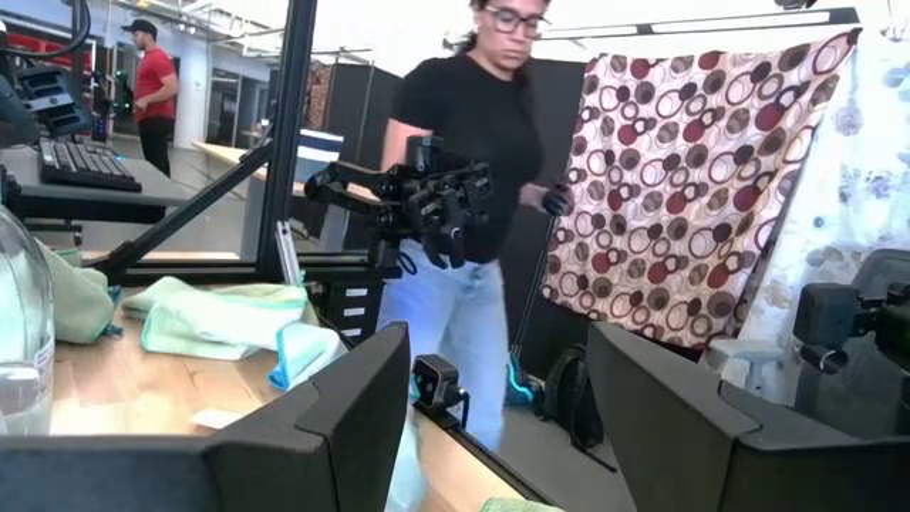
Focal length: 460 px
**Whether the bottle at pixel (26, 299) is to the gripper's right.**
No

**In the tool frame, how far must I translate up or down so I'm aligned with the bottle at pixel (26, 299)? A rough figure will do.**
Down by 47 millimetres

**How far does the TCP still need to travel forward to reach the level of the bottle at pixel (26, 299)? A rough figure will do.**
123 millimetres

